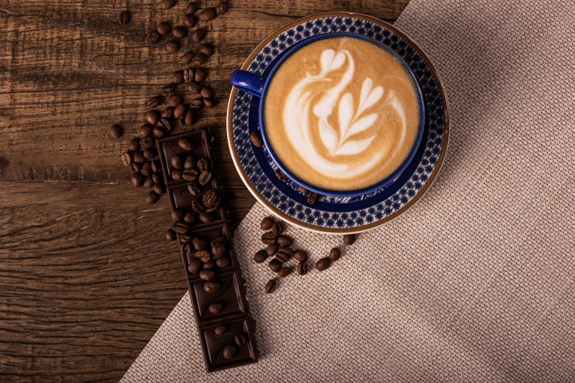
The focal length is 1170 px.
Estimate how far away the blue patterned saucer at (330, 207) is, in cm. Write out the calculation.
Edge pixels: (226, 121), (449, 121)
Actual size: about 15.4 cm
Size in pixels = 449 - 226 = 223 px
Depth = focal length * actual size / size in pixels = 1170 * 15.4 / 223 = 80.8 cm
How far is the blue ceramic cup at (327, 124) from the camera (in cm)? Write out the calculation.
Edge pixels: (265, 147), (416, 79)
Actual size: about 11.0 cm
Size in pixels = sqrt((416 - 265)^2 + (147 - 79)^2) = 166 px
Depth = focal length * actual size / size in pixels = 1170 * 11.0 / 166 = 77.5 cm
